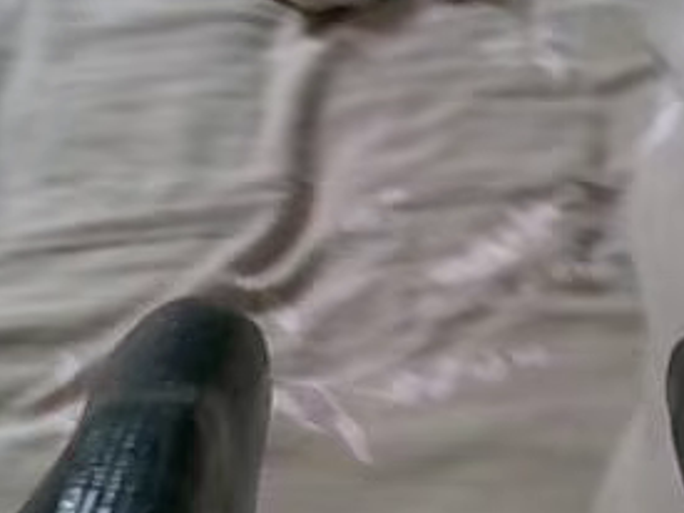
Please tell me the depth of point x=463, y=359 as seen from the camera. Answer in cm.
40.4 centimetres.
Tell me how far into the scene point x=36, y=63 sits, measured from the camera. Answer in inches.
21.7 inches.
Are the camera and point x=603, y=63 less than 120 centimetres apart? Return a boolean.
True
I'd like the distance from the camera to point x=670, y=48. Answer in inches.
17.9 inches.
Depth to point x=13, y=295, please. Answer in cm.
45.3 centimetres.
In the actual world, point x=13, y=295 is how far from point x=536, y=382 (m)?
0.233 metres.
